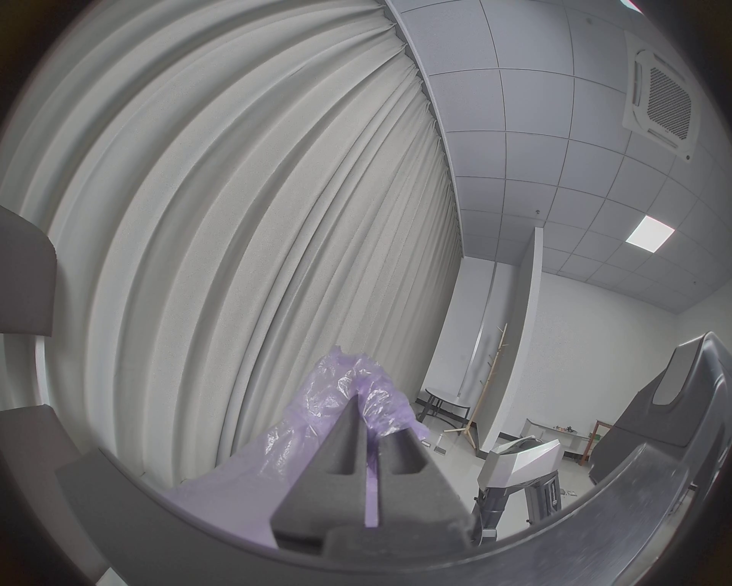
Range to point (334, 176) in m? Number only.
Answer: 0.73
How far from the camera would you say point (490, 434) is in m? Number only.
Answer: 1.64
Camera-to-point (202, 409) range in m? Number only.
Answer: 0.52
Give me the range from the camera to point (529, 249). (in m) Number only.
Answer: 2.31
